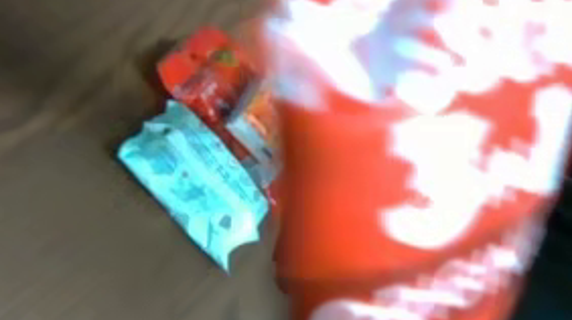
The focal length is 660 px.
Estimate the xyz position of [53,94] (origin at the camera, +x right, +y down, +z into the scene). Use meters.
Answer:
(-0.164, -0.047, 0.501)

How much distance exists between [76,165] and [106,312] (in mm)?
107

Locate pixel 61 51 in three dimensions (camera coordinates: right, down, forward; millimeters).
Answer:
(-164, -80, 519)

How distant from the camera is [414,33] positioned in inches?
1.46

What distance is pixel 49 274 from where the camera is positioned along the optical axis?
1.461ft

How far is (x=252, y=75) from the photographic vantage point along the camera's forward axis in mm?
616

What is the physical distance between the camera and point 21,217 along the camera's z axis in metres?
0.447

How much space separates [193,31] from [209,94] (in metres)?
0.088

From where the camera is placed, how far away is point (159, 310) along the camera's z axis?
0.492 m

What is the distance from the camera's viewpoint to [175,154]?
0.527m

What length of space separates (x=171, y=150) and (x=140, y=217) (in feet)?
0.184

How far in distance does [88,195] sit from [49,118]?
0.060 m

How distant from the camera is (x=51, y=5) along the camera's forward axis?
53.0cm

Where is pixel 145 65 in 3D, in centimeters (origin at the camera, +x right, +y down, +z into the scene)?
(-11.5, -7.8, 57.4)

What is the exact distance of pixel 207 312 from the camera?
1.715 ft

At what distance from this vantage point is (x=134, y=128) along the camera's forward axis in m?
0.542
